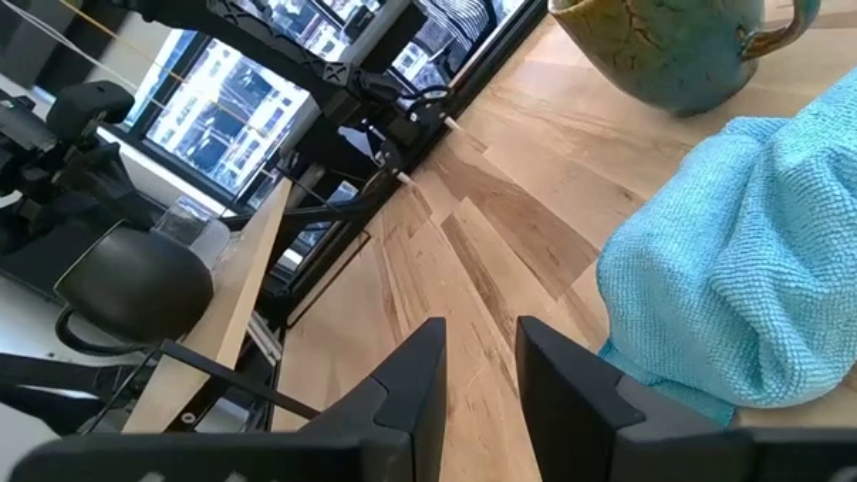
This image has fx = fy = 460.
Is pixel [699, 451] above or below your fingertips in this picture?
Below.
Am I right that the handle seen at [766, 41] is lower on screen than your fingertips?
Nope.
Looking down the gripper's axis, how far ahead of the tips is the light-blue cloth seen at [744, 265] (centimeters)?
5.5
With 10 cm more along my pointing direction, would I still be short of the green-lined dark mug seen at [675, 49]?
Yep.
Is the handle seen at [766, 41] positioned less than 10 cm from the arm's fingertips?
Nope.
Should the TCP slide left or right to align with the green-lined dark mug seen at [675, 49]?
right
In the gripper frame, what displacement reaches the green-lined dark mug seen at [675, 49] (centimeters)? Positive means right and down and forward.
+11.9, -7.5, +18.4
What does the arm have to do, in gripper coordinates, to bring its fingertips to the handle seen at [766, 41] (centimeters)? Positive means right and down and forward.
+16.3, -7.8, +17.5
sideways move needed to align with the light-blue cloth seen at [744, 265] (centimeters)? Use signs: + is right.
+9.6
